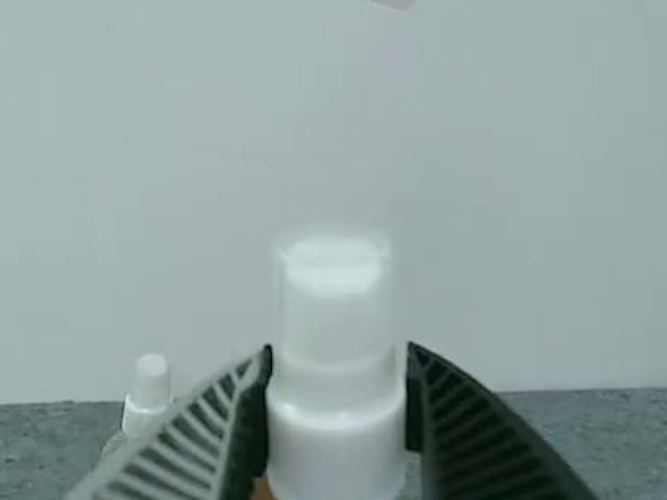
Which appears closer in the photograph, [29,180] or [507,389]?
[29,180]

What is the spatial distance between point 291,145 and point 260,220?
6.5 centimetres

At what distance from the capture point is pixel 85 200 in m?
0.52

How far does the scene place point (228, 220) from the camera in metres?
0.55

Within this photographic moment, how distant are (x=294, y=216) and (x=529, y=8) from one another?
246 mm

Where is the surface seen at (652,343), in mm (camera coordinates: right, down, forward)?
(336, 99, 737)

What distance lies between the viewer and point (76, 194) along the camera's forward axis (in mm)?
516

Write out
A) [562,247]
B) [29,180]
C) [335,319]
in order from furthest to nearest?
[562,247]
[29,180]
[335,319]

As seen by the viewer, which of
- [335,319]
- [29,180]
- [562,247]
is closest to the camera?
[335,319]

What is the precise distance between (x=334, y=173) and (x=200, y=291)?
0.14 meters

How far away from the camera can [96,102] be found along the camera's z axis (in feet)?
1.62

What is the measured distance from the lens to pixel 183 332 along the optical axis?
0.58 m

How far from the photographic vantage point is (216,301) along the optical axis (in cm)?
57.8

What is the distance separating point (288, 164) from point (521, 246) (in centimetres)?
23.5

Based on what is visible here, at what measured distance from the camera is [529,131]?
595mm

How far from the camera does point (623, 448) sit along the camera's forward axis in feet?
2.10

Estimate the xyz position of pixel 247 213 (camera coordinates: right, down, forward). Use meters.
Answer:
(-0.067, -0.029, 0.554)

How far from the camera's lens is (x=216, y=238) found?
55.6 cm

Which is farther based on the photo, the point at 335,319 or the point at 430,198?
the point at 430,198

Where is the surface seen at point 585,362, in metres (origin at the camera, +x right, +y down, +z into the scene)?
(0.260, 0.116, 0.722)

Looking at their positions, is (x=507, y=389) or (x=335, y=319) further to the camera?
(x=507, y=389)

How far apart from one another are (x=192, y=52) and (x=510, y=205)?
29.8 cm

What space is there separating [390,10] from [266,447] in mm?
458
